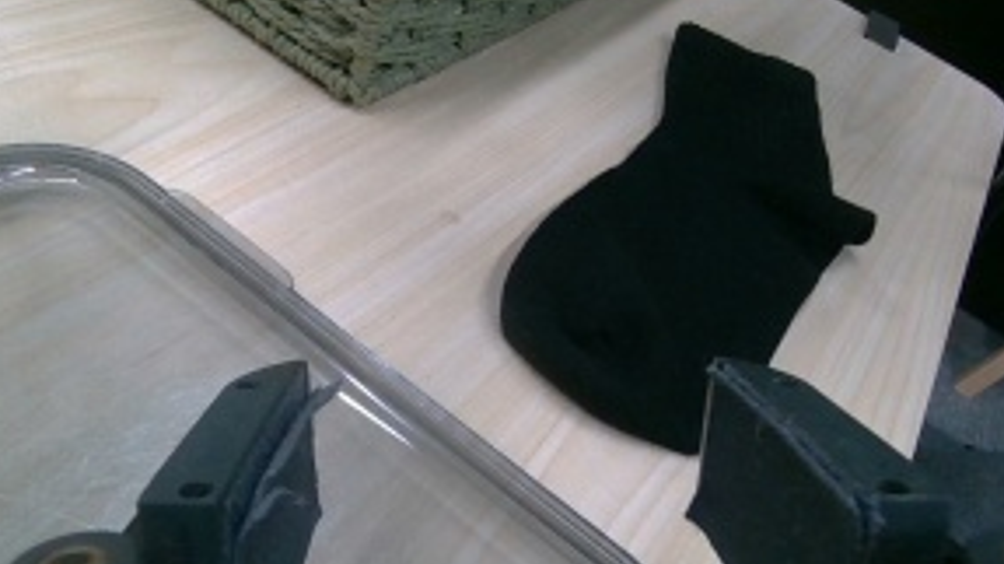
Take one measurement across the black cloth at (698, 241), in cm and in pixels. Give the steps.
Actual size ≈ 7.9 cm
Endpoints: (602, 172), (796, 311)
Size in pixels = √((796 - 602)² + (311 - 172)²) = 239 px
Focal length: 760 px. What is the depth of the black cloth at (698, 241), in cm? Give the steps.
Depth = focal length · actual size / size in pixels = 760 · 7.9 / 239 = 25.1 cm
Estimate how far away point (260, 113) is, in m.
0.233
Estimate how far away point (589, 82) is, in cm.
30.7
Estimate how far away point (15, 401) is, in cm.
15.3
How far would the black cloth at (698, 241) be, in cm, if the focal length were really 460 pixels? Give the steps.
Depth = focal length · actual size / size in pixels = 460 · 7.9 / 239 = 15.2 cm
